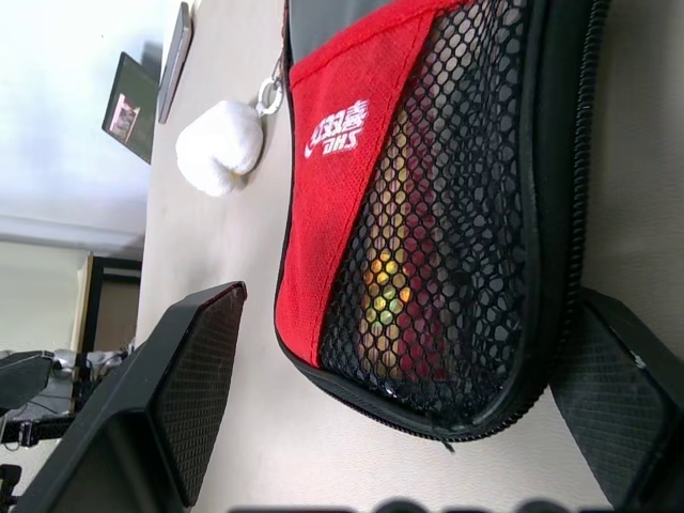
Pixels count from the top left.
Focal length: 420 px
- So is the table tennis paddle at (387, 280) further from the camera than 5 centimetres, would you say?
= Yes.
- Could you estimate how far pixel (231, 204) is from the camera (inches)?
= 12.0
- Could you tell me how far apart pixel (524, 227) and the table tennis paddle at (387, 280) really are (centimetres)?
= 4.0
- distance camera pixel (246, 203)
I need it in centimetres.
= 28.3
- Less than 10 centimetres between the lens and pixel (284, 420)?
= No.
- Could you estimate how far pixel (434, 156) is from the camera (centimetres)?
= 10.5
